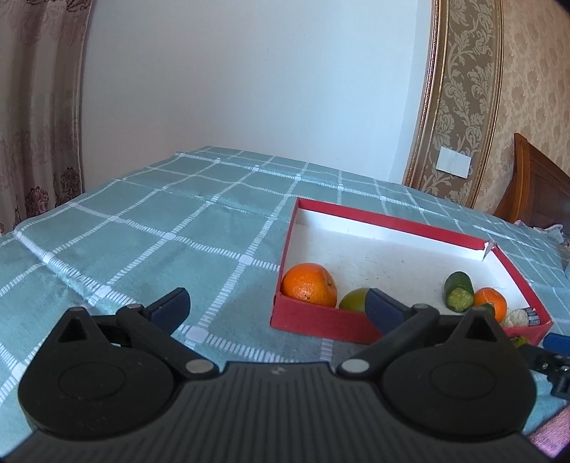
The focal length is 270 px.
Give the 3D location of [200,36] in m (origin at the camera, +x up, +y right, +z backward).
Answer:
(0.618, -0.253, -0.681)

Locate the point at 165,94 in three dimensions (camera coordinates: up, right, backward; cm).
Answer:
(44.0, -37.6, -75.5)

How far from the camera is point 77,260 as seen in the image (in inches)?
7.81

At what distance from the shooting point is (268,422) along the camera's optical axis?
0.04m

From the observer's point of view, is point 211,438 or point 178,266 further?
point 178,266

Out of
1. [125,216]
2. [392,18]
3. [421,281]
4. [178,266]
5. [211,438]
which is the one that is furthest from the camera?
[392,18]

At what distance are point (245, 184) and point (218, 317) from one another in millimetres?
305

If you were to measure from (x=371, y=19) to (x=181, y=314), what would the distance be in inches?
39.57

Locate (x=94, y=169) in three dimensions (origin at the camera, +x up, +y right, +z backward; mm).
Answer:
(218, -706, -829)

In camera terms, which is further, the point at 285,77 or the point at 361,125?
the point at 361,125

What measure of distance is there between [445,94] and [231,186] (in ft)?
2.67

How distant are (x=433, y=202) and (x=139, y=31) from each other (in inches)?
41.73

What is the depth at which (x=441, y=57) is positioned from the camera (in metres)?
0.64

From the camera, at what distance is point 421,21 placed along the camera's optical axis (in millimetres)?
634

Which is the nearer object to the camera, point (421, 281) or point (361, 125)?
point (421, 281)

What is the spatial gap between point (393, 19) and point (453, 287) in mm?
942

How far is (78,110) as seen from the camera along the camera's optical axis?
69.7 cm

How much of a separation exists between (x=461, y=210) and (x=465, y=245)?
33.1 centimetres

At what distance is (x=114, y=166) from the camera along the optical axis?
33.02 inches

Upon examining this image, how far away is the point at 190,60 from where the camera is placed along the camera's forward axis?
71.4cm

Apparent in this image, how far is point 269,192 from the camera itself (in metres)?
0.44

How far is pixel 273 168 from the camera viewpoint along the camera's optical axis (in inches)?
22.84

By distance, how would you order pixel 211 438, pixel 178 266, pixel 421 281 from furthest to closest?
1. pixel 421 281
2. pixel 178 266
3. pixel 211 438
